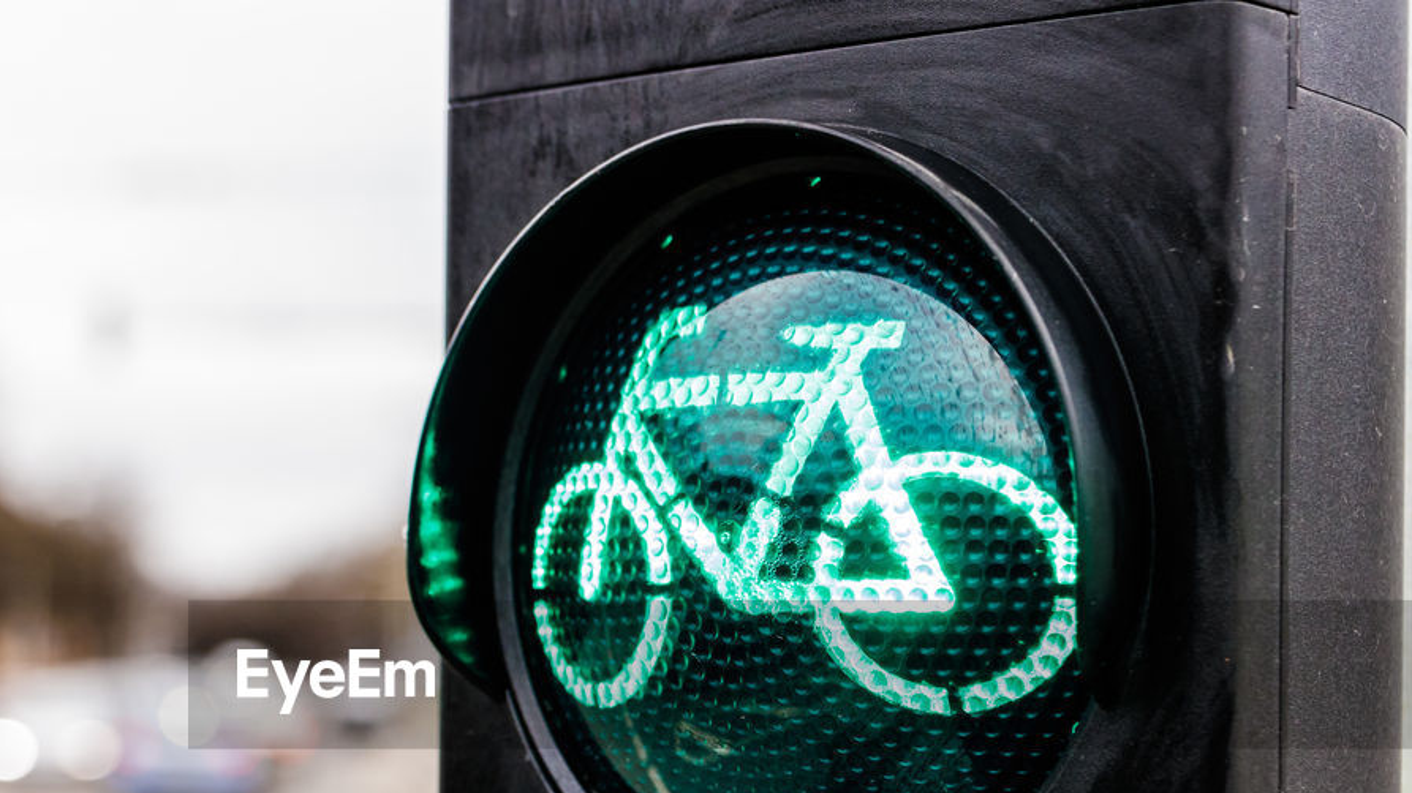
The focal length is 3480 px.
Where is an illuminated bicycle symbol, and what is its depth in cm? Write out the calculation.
Position in the image: (764, 525)
Edges: (562, 481), (1071, 577)
Apparent size = √((1071 - 562)² + (577 - 481)²) = 518 px
True size ≈ 14.2 cm
Depth = focal length · true size / apparent size = 3480 · 14.2 / 518 = 95.4 cm
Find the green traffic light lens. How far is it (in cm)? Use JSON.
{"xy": [804, 542], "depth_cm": 94.9}
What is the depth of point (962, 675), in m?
0.940
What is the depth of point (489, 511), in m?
0.994
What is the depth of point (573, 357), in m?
0.990
